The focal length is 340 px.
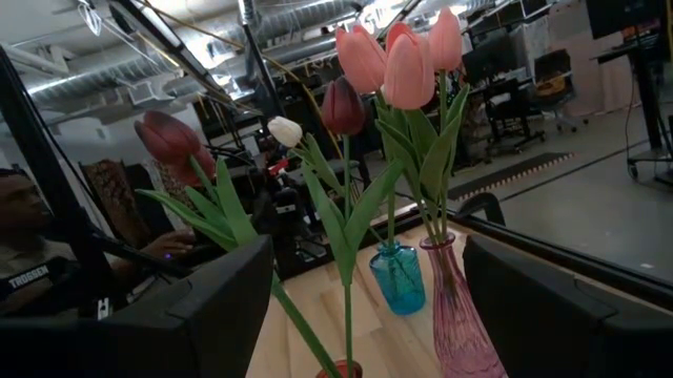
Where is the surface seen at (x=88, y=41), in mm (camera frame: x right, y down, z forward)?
(-2868, -1706, 3854)

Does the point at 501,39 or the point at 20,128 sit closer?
the point at 20,128

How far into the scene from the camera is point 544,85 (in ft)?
14.169

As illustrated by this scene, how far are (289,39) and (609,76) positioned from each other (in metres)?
4.098

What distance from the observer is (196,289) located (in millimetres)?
69

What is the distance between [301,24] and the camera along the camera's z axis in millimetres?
4675

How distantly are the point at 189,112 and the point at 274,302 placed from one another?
5.071m

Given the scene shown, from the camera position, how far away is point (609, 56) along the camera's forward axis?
255.3 centimetres

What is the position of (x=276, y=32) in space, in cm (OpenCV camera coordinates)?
(-86.8, -215.8, 461.6)

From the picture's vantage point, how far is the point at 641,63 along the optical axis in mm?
2498

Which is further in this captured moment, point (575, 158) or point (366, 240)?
point (575, 158)

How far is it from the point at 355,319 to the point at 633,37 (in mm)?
3221

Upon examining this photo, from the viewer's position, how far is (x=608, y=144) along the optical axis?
3387mm

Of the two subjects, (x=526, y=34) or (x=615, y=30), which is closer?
(x=615, y=30)

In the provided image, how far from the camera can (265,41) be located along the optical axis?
4.738 metres

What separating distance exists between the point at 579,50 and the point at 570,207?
2.781 m

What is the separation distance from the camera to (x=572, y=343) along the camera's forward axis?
0.063 metres

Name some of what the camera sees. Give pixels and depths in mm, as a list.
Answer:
- flowers (405, 63): 242 mm
